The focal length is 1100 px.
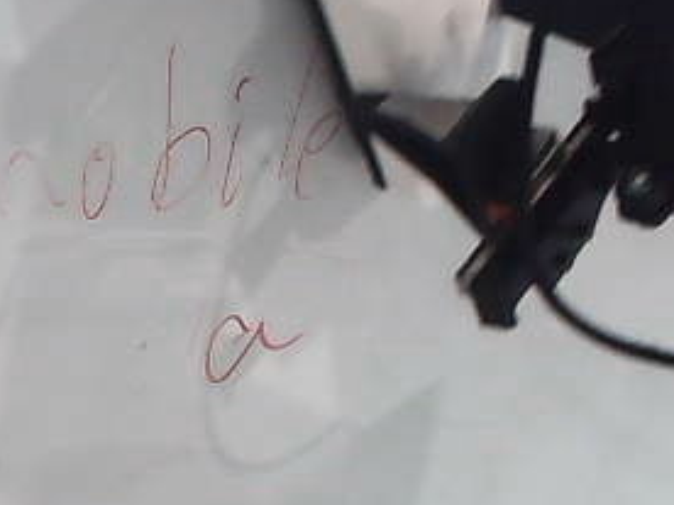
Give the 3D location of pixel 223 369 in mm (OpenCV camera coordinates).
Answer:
(-45, 47, 438)

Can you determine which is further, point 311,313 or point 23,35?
point 311,313

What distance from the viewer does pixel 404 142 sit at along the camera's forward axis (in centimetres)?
35.6

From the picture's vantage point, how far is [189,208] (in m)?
0.39

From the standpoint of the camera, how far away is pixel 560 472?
0.66 meters

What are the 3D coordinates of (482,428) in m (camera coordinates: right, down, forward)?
(0.075, 0.092, 0.582)

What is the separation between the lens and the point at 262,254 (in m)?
0.42

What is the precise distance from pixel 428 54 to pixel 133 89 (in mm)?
104

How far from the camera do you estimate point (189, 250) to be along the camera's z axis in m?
0.40

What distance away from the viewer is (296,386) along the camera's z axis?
47.1 centimetres

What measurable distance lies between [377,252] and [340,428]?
9.0 cm

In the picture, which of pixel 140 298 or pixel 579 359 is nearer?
pixel 140 298

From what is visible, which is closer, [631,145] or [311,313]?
[631,145]

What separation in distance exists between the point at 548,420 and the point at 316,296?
0.727 feet

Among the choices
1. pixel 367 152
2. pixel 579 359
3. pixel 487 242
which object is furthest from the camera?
pixel 579 359

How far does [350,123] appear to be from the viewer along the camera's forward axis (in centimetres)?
42.0

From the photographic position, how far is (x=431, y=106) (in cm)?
35.5

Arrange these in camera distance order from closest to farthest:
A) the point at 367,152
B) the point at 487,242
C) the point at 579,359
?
the point at 487,242, the point at 367,152, the point at 579,359

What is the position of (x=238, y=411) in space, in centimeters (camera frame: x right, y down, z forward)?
(-4.1, 6.6, 45.5)

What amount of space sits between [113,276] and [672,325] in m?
0.39

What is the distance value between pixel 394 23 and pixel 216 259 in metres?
0.10

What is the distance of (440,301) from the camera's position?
51.0cm

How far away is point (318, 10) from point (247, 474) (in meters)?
0.20
